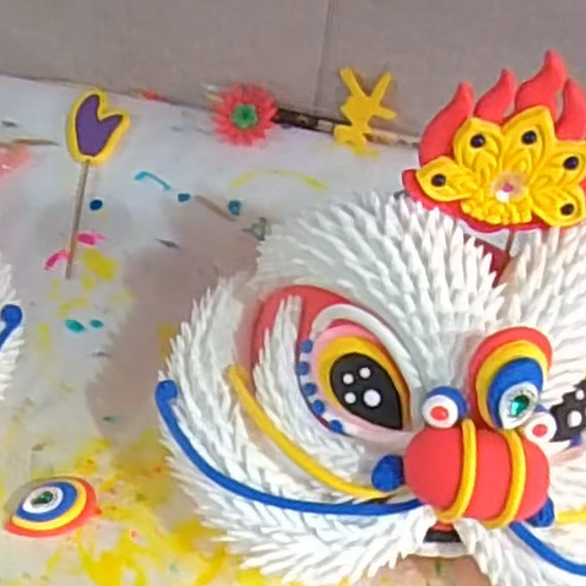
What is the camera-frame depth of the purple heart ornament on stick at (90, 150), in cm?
58.0
